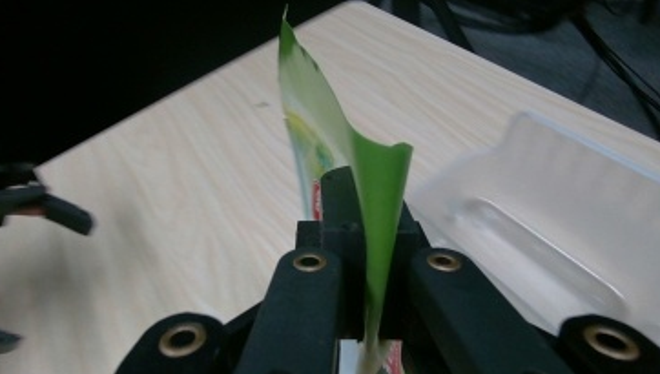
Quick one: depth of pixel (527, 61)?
That's 53.9 in.
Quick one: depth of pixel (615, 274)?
That's 10.2 in.
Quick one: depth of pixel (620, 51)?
That's 51.1 in.
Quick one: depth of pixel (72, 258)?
That's 14.1 in.
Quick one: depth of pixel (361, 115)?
That's 16.1 in.
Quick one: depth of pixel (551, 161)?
That's 10.0 in.
